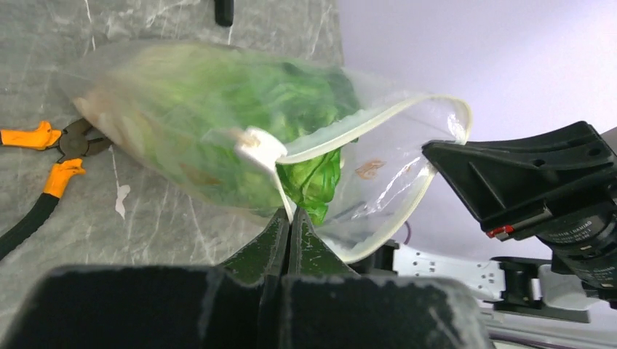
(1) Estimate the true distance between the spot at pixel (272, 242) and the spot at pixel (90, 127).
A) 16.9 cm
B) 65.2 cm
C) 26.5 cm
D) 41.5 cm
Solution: C
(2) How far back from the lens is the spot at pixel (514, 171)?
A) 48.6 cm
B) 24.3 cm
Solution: B
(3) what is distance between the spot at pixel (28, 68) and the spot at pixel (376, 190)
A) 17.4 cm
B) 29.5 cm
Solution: B
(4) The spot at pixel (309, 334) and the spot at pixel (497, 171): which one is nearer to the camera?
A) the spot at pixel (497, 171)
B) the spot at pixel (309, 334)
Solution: B
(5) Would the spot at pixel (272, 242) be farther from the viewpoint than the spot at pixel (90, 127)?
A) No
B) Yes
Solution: A
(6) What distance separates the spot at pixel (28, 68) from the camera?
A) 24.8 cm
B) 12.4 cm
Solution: A
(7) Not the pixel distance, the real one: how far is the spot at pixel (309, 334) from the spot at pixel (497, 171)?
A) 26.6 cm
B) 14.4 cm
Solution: A
